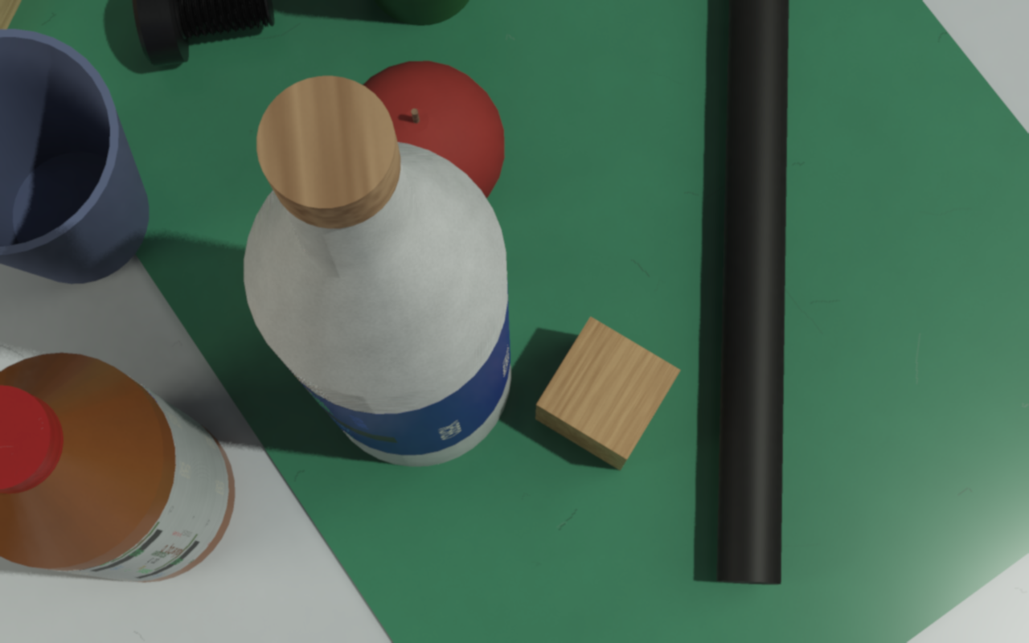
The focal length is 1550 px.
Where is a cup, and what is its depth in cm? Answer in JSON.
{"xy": [63, 165], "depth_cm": 64.5}
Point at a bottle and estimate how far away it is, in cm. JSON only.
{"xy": [379, 276], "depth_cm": 39.6}
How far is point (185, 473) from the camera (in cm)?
53.1
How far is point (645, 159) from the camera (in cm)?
64.9
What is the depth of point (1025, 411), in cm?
62.7
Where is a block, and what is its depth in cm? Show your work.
Position in the image: (605, 393)
Endpoints: (575, 442), (634, 343)
Apparent span = sqrt((634 - 575)^2 + (442 - 343)^2) = 115 px
Actual span: about 4.6 cm
Distance = focal length * actual span / apparent span = 1550 * 4.6 / 115 = 62.0 cm
